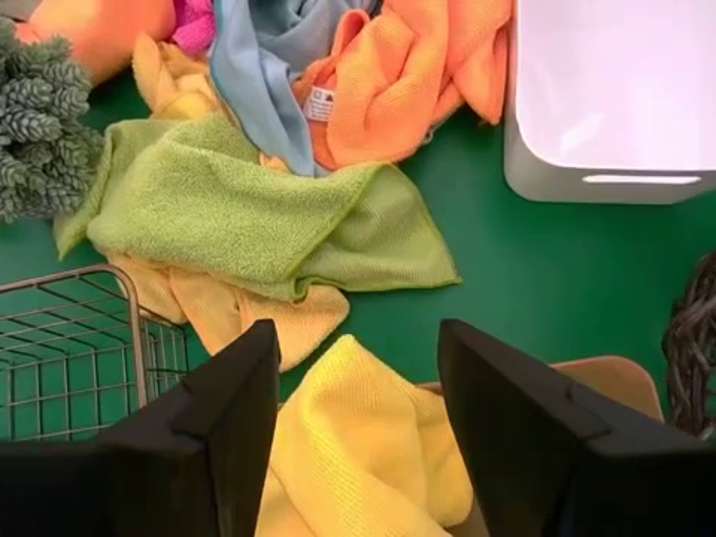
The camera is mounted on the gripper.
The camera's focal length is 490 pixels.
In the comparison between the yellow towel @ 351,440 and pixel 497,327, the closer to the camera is the yellow towel @ 351,440.
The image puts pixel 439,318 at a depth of 0.340 meters.
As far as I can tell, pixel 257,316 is 0.323 meters from the camera.
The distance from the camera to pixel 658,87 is 0.354 meters.
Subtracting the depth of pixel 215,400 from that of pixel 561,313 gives 0.267 meters.
